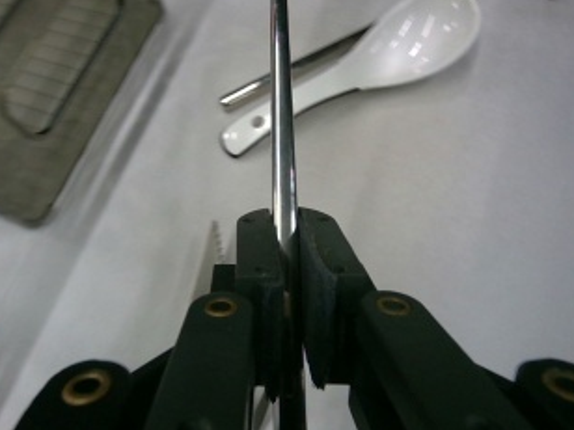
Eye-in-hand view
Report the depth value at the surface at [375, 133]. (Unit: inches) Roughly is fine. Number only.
8
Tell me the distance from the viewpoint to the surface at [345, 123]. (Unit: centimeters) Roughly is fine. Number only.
20
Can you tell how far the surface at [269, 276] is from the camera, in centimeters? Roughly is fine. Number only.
8
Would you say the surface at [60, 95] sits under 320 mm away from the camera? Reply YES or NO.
YES
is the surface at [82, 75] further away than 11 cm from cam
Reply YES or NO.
YES
